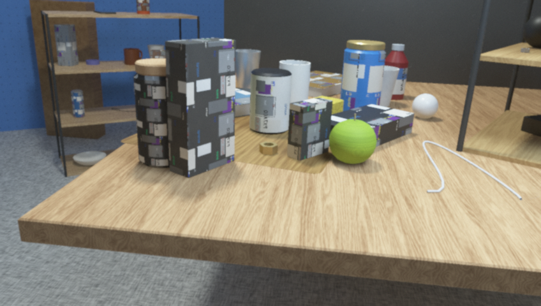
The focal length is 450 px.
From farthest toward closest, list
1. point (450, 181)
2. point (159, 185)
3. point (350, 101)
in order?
point (350, 101)
point (450, 181)
point (159, 185)

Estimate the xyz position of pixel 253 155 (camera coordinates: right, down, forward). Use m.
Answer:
(-0.026, 0.004, 0.702)

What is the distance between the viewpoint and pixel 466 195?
58.7 cm

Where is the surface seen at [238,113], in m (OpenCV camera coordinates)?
(-0.065, -0.081, 0.920)

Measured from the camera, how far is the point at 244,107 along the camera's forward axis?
3.030 feet

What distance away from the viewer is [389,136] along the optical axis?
79.1cm

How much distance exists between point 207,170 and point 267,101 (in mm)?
212

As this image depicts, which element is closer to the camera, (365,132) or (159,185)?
(159,185)

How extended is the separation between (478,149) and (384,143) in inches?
6.06

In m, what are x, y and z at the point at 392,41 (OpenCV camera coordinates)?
(0.374, -0.341, 1.372)

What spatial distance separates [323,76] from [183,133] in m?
0.765

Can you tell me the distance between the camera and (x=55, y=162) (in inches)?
93.15

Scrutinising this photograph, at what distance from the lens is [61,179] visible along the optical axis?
7.100ft

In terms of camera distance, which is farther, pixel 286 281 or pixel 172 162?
pixel 286 281

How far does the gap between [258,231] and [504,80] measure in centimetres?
119.2

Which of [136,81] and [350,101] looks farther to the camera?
[350,101]

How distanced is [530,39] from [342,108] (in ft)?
1.230

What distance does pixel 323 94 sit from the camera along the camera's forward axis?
112.6 cm

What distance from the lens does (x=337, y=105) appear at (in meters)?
0.914

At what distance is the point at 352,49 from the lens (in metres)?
0.929

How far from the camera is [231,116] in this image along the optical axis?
0.645m

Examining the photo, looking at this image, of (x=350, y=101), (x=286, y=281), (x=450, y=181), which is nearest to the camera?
(x=450, y=181)

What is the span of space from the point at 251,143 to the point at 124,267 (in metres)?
0.957
